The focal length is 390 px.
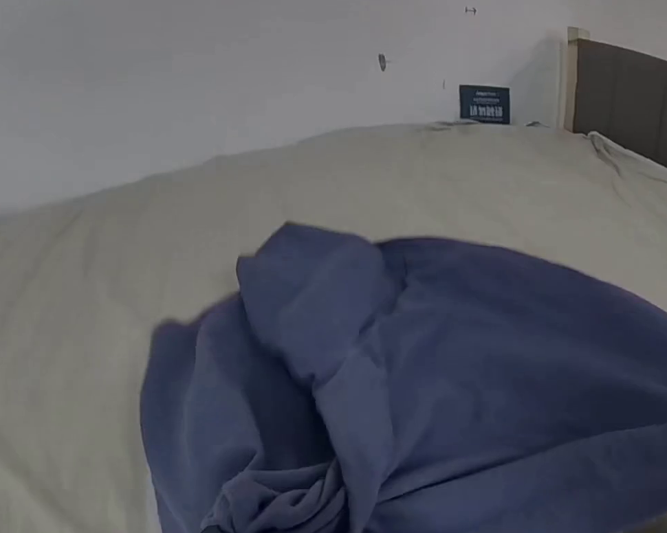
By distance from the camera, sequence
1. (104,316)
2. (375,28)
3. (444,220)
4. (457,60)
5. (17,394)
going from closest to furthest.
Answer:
(17,394), (104,316), (444,220), (375,28), (457,60)

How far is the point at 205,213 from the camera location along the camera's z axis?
560 millimetres

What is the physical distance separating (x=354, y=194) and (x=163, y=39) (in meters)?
0.61

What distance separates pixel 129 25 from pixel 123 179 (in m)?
0.39

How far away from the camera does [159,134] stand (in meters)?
0.86

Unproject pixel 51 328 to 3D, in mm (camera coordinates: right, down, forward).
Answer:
(-297, 54, 337)

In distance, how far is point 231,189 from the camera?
644 mm

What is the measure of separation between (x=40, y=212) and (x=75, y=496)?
0.79 metres

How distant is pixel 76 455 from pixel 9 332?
0.23 m

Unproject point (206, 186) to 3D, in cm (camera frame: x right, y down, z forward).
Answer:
(-22.1, -15.2, 68.0)

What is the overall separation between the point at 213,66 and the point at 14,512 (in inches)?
36.46

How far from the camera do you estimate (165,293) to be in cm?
38.2

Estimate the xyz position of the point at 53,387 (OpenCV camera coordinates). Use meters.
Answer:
(-0.242, 0.097, 0.266)

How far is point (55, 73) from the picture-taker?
2.314 feet

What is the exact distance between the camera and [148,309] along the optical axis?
1.174ft

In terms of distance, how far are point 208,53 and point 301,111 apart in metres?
0.26

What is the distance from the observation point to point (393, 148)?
793mm

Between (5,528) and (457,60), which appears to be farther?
(457,60)

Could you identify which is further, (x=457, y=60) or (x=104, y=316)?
(x=457, y=60)

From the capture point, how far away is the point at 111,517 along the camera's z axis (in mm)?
176

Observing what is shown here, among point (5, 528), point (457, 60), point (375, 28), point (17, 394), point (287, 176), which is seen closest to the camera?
point (5, 528)

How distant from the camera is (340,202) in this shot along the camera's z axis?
0.56 m

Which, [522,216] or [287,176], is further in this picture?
[287,176]
